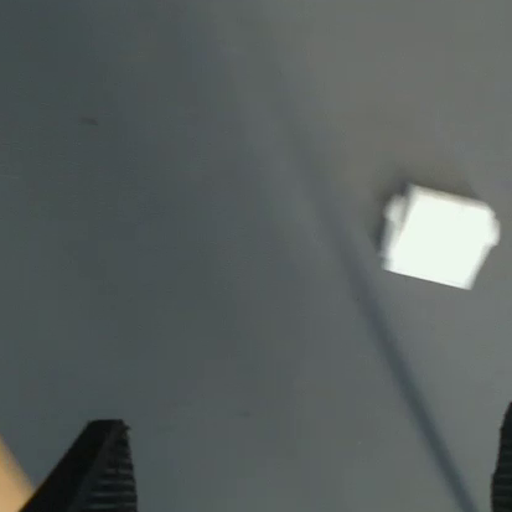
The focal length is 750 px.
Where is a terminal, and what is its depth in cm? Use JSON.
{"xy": [438, 237], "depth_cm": 21.7}
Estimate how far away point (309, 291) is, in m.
0.24
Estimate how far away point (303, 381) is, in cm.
24.7
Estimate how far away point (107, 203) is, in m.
0.23
